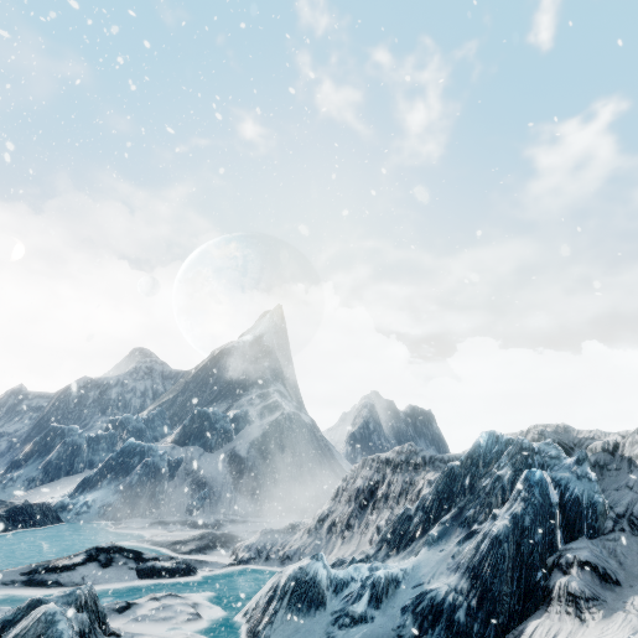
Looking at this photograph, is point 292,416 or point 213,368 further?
point 213,368

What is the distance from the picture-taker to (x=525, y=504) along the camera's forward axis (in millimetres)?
10638

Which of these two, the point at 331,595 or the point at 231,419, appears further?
the point at 231,419

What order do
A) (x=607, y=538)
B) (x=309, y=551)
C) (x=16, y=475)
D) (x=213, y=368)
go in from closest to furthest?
(x=607, y=538)
(x=309, y=551)
(x=16, y=475)
(x=213, y=368)

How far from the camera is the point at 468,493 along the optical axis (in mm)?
13077

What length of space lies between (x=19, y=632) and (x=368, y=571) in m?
7.51

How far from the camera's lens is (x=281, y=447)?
1658 inches

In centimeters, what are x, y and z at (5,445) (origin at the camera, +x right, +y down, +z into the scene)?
(-6011, 2452, 8127)

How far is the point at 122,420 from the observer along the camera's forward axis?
172 feet

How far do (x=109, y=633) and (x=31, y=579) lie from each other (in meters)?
6.35

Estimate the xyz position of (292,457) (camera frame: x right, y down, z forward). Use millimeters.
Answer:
(-2500, 14285, 41486)

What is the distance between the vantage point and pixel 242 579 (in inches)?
617

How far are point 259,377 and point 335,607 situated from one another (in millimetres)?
50806

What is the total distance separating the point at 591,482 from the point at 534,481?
1.80 m

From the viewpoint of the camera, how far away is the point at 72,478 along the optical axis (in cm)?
4114

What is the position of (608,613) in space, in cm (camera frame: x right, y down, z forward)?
(571, 581, 778)

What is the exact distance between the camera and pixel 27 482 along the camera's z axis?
3987 centimetres

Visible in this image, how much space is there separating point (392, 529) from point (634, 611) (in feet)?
22.5

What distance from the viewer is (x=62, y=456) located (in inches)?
1688

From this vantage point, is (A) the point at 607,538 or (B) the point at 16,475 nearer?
(A) the point at 607,538

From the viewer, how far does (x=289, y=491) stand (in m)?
38.6

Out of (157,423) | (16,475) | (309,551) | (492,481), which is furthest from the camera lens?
(157,423)

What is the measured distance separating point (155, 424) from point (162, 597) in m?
47.0
